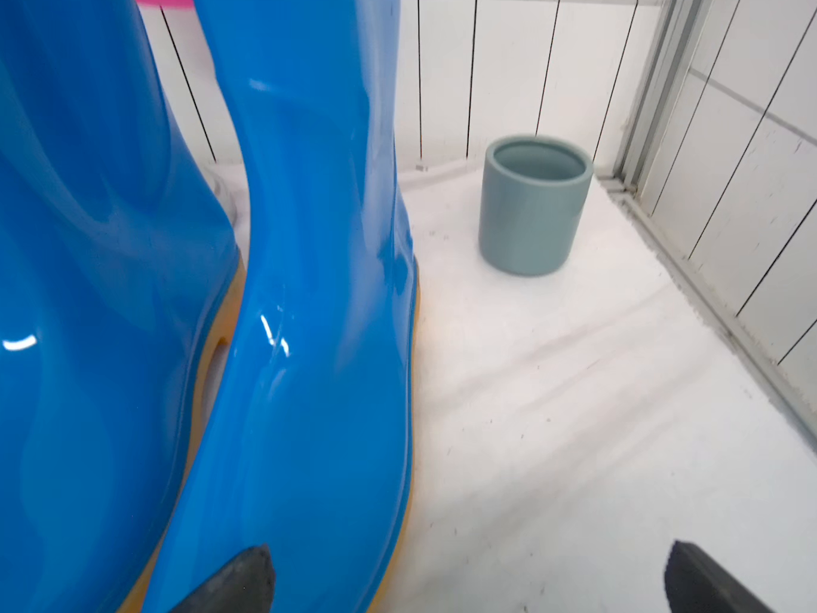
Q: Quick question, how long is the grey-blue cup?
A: Roughly 9.9 cm at its longest.
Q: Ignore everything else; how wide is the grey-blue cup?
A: Around 7.1 cm across.
